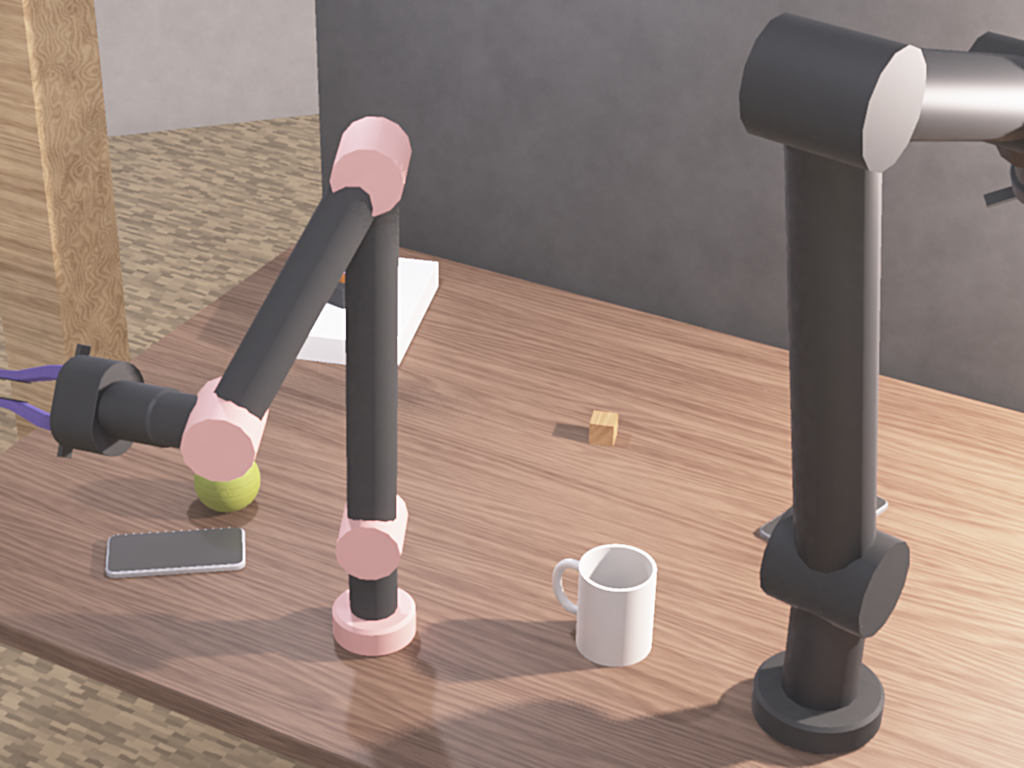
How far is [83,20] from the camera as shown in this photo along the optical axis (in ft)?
10.613

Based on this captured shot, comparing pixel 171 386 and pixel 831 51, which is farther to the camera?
pixel 171 386

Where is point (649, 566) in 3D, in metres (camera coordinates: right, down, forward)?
(0.143, 0.190, 1.988)

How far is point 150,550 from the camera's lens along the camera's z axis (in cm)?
213.4

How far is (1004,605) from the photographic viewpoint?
2.089 meters

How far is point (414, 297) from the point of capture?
2.581 m

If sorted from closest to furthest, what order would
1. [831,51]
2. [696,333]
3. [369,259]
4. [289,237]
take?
[831,51] < [369,259] < [696,333] < [289,237]

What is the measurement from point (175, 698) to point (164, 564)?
209 mm

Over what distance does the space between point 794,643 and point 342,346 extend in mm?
854

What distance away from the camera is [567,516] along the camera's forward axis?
87.32 inches

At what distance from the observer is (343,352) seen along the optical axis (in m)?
2.492

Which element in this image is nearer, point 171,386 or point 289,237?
point 171,386

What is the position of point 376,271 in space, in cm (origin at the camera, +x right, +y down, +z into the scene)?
(-12.6, -10.5, 177.6)

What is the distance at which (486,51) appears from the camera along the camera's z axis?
2597 mm

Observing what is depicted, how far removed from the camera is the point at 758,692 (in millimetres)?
1907

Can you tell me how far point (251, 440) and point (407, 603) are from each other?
0.404 metres

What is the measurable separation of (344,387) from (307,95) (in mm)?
3162
